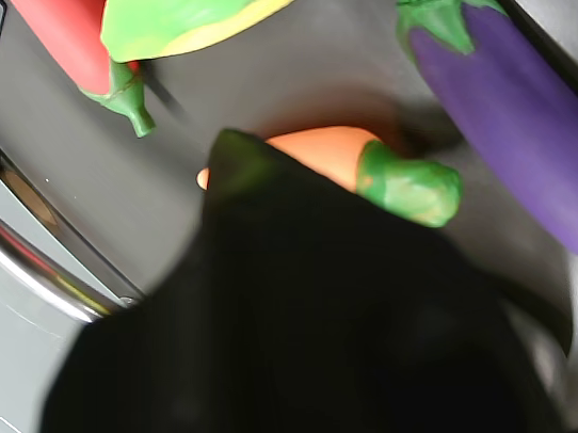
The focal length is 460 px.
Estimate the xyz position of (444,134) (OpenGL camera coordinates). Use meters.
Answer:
(0.062, 0.033, -0.174)

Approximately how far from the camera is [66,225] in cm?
45.5

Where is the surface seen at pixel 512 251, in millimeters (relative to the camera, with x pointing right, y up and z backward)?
(108, -17, -200)

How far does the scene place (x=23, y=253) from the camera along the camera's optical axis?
21.5 centimetres

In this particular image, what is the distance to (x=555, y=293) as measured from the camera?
20.6cm

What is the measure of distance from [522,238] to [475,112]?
0.301ft

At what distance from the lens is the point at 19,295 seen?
0.407 metres

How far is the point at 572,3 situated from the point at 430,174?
0.082 metres

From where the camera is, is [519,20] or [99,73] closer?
[519,20]

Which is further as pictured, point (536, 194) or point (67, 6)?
point (67, 6)

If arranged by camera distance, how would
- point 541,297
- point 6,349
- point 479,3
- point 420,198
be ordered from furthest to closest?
point 6,349, point 541,297, point 420,198, point 479,3

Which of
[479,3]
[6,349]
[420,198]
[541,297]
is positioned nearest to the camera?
[479,3]

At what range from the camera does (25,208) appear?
1.405 ft

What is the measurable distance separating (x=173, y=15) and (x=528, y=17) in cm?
11.7

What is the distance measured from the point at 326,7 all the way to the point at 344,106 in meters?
0.045

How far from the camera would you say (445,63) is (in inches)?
4.87

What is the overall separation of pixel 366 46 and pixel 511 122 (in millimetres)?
64

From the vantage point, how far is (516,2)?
0.119 m

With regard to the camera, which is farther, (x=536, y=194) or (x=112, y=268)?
(x=112, y=268)

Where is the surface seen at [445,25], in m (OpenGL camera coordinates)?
(0.045, 0.054, -0.115)

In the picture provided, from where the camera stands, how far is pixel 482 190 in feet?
0.604

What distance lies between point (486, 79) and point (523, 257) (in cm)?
11.5

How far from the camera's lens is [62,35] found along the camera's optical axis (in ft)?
0.603
